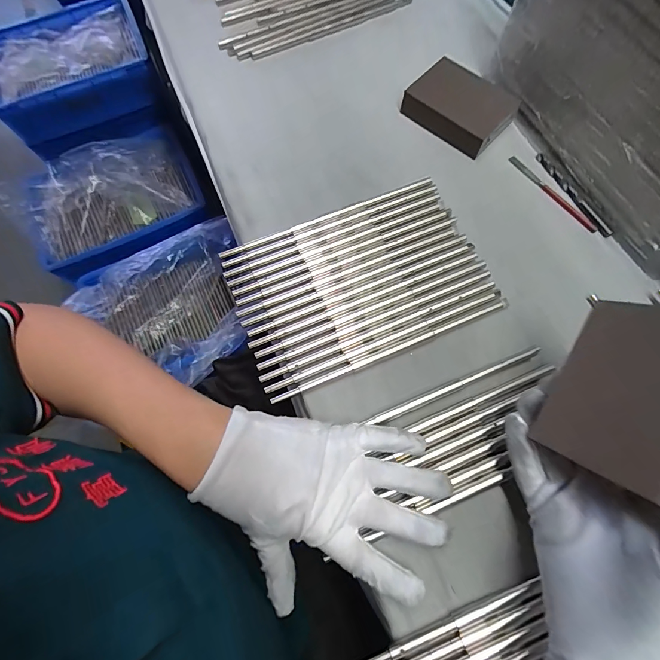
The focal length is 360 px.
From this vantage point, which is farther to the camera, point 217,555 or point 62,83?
point 62,83

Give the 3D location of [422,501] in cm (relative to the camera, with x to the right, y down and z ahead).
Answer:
(6.5, 12.1, 25.3)

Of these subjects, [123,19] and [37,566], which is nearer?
[37,566]

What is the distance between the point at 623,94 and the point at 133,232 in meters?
0.913

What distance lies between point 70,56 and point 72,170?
0.324 metres

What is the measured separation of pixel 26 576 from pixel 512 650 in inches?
10.72

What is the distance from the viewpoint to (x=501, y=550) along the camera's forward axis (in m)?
0.253

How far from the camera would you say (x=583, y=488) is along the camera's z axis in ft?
0.710

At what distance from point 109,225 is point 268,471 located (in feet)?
2.960

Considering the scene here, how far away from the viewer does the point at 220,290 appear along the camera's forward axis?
821 mm

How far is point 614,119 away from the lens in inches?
11.47

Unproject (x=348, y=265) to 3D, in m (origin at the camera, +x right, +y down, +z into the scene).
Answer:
(0.017, -0.057, 0.316)

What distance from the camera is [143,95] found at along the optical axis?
0.959 m

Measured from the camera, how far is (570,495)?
8.51 inches

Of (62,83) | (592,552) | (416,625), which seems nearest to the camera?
(592,552)

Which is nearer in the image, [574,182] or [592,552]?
[592,552]

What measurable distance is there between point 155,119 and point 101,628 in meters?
1.186

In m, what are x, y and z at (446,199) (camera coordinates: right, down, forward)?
(0.111, -0.124, 0.340)

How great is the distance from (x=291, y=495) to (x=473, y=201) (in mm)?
300

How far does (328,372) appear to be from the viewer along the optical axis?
0.287m

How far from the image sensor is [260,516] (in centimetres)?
22.0

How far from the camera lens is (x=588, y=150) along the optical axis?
1.057 ft

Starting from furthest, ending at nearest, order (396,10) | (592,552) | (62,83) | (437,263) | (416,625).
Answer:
1. (62,83)
2. (396,10)
3. (437,263)
4. (416,625)
5. (592,552)
